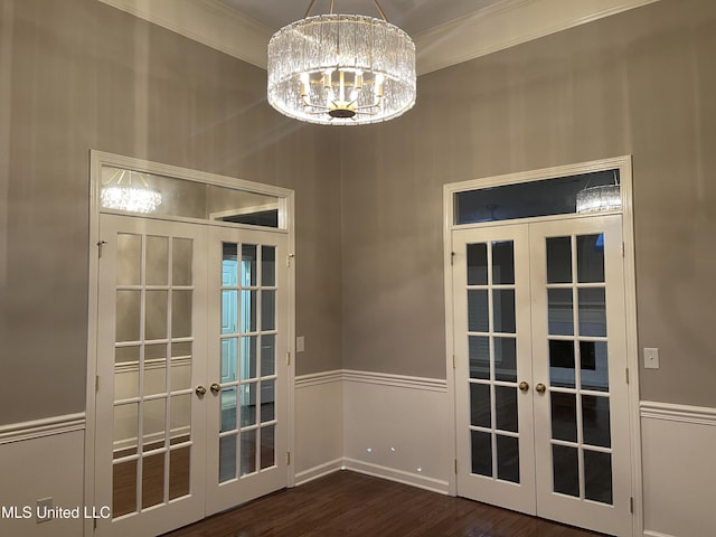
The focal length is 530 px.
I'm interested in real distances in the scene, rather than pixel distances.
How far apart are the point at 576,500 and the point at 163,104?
3766 millimetres

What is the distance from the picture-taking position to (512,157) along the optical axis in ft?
12.6

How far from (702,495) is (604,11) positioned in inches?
119

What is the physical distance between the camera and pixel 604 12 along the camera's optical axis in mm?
3479

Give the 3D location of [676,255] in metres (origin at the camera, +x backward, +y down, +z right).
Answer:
(-3.17, -0.08, 1.90)

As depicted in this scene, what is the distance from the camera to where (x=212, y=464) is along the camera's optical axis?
3.69 metres

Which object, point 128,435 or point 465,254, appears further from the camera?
point 465,254

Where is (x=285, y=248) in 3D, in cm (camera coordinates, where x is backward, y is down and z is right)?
(-429, -16, -58)

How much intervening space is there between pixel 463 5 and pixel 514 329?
7.80ft

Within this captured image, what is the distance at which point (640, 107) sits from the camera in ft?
10.9

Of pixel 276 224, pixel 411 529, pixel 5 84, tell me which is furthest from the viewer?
pixel 276 224

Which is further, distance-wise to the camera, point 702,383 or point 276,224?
point 276,224

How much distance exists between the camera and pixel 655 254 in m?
3.24

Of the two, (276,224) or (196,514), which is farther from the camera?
(276,224)

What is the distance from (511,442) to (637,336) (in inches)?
45.2

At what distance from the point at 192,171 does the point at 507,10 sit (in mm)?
2538

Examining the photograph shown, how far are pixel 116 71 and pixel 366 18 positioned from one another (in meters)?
1.77

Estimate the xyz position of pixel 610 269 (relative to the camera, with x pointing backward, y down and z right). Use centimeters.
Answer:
(-340, 0, 161)

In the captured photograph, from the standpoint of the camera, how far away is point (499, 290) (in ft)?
12.7

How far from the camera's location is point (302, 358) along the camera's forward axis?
4.38 metres

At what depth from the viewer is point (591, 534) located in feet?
11.0

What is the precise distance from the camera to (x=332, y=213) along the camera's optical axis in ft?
15.5

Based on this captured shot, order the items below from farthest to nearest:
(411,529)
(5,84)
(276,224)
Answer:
1. (276,224)
2. (411,529)
3. (5,84)
